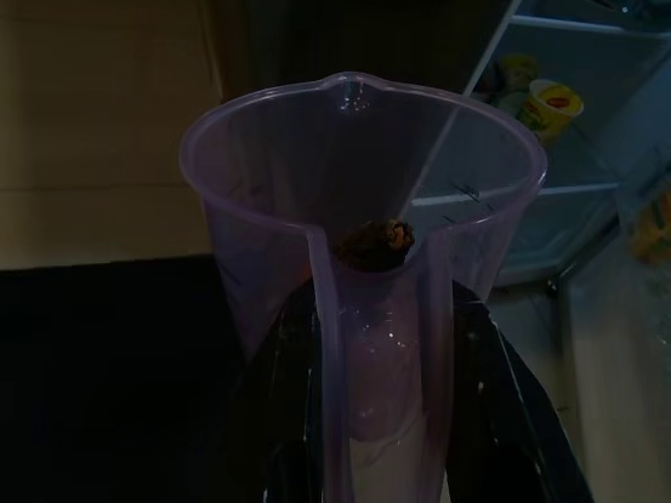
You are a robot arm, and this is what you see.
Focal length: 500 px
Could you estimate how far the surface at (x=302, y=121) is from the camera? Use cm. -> 17.5 cm
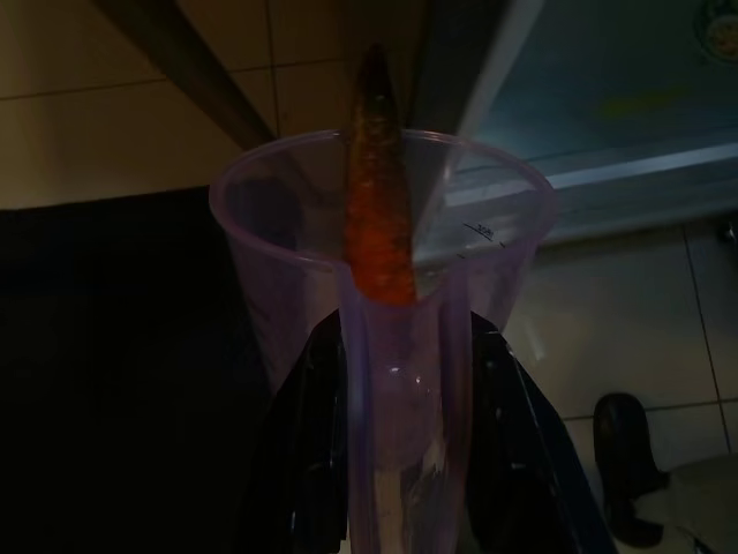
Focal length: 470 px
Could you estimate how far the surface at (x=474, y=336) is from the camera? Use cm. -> 8.7 cm
